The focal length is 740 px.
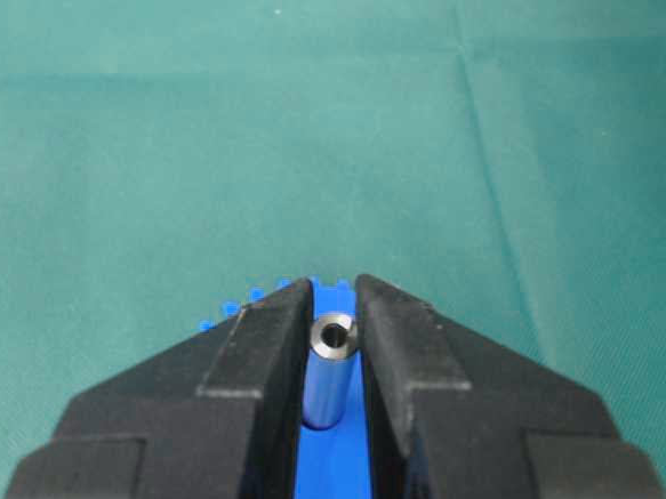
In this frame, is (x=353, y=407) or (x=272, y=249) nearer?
(x=353, y=407)

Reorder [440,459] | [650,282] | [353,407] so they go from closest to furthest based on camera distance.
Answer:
[440,459]
[353,407]
[650,282]

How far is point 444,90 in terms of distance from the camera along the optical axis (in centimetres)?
29.9

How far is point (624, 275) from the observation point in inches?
10.29

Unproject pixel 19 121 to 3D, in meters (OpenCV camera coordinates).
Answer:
(-0.119, -0.049, 0.284)

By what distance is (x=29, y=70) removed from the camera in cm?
29.6

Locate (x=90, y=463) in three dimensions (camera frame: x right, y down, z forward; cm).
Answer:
(-2.5, 2.2, 7.5)

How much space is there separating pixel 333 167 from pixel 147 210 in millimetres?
70

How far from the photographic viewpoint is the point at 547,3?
1.068 feet

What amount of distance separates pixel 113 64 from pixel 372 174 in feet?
0.377

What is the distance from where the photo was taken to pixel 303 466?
0.181 m

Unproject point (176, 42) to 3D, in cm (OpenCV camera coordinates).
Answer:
(-6.4, -8.5, 30.6)

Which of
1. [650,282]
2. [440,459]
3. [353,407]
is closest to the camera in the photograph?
[440,459]

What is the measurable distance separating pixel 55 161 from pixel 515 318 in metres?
0.176

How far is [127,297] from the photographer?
25.0 centimetres

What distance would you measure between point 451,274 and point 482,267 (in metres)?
0.012

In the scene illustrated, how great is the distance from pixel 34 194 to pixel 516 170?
0.178m

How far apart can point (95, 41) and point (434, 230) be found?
6.26 inches

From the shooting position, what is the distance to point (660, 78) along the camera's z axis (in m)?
0.307

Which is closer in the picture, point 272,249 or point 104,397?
point 104,397

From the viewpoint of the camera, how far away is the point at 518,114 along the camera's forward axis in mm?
295

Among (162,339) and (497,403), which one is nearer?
(497,403)

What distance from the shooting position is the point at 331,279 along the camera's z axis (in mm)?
256
